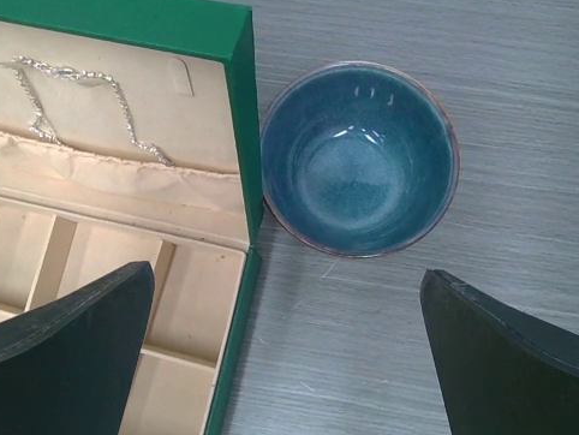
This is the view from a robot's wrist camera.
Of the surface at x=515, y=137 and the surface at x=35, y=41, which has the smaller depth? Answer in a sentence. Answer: Comparing how far the surface at x=515, y=137 and the surface at x=35, y=41 are from the camera, the nearer is the surface at x=35, y=41.
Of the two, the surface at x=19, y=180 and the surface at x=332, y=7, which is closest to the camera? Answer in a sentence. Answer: Between the surface at x=19, y=180 and the surface at x=332, y=7, the lens is nearest to the surface at x=19, y=180.
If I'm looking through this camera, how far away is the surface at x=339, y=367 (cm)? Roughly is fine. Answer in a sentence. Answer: The surface at x=339, y=367 sits 35cm from the camera.
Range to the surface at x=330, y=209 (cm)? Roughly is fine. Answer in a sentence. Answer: From the lens, the surface at x=330, y=209 is about 37cm away.
